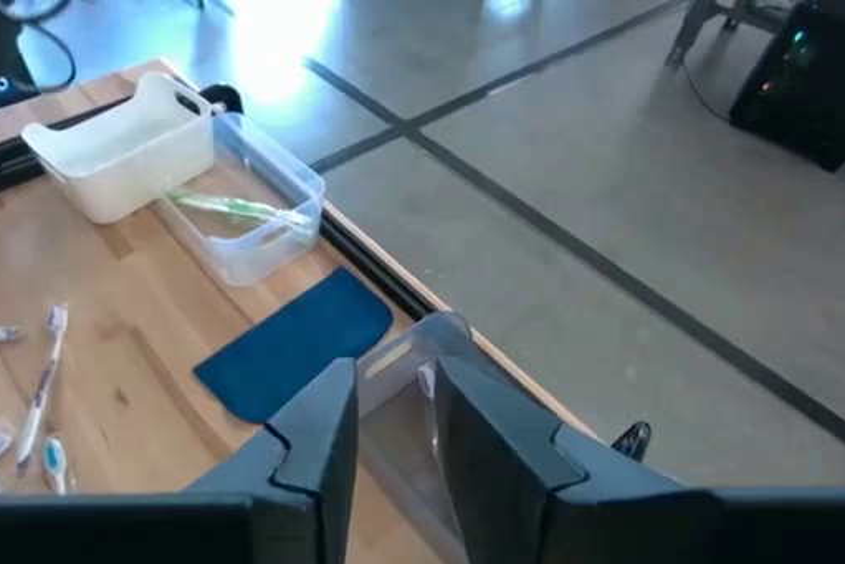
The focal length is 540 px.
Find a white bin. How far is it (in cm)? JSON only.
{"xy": [81, 151], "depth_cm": 67.6}
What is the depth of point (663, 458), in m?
1.363
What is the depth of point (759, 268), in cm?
179.1
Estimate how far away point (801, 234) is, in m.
1.907
